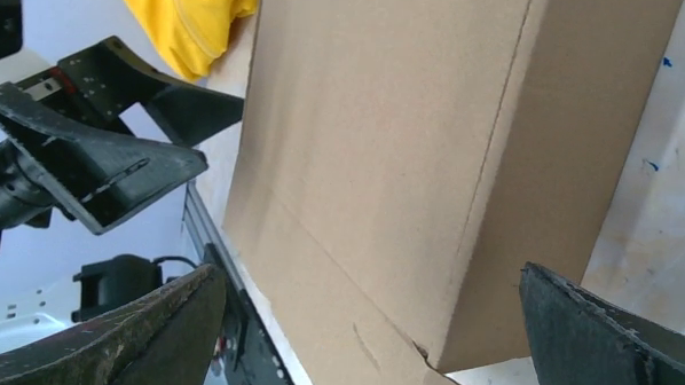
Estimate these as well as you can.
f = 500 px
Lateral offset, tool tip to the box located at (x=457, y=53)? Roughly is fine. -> right 3cm
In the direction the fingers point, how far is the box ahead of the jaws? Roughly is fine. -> 6cm
